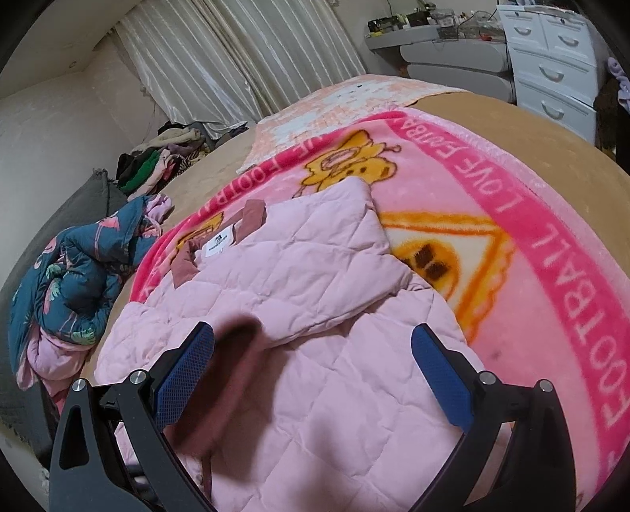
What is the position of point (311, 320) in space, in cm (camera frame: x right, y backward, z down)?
(-0.3, -21.8, 5.8)

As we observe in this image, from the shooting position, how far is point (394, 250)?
27.5 centimetres

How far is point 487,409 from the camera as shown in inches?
1.87

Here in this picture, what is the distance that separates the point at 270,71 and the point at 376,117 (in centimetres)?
221.0

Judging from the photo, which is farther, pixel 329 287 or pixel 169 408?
pixel 329 287

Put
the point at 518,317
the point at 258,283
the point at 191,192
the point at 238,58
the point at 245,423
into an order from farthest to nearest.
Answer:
the point at 238,58 → the point at 191,192 → the point at 258,283 → the point at 245,423 → the point at 518,317

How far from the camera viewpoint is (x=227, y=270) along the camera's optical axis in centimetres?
31.4

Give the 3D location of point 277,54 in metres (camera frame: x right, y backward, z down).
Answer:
(-0.382, -1.844, -2.061)

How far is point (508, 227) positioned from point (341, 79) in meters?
2.70

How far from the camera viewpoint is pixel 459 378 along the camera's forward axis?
2.54 inches

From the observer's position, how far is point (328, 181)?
461 mm

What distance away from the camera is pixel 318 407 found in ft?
0.57

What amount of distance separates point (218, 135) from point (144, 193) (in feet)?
3.50

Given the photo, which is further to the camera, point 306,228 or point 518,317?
point 306,228

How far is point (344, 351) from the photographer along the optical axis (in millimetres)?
203

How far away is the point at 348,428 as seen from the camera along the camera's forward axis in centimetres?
15.1

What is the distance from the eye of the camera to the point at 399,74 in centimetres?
208.8

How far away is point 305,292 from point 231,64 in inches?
104.24

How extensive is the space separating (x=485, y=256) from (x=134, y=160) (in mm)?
2387

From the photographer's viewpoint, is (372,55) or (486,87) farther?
(372,55)

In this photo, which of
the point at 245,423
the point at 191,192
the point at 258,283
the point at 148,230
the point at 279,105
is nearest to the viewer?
the point at 245,423

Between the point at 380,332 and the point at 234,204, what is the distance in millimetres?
523

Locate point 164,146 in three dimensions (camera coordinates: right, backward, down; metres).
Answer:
(-1.390, -1.789, -1.017)
